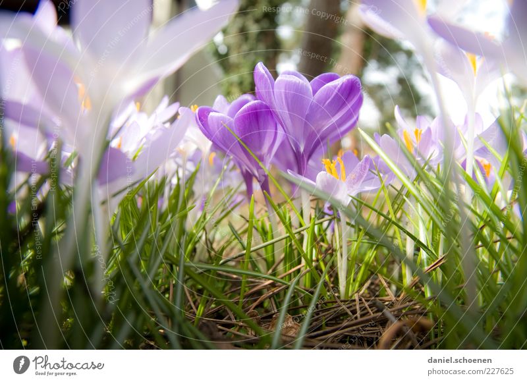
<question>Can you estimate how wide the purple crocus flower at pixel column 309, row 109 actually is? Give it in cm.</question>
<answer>4.5 centimeters</answer>
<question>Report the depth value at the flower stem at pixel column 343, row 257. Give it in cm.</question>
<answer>25.4 centimeters</answer>
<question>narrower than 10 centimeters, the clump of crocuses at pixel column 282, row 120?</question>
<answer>yes</answer>
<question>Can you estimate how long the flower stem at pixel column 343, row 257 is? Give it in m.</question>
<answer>0.035 meters</answer>
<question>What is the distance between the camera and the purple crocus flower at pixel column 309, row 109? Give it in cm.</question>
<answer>25.1 centimeters</answer>
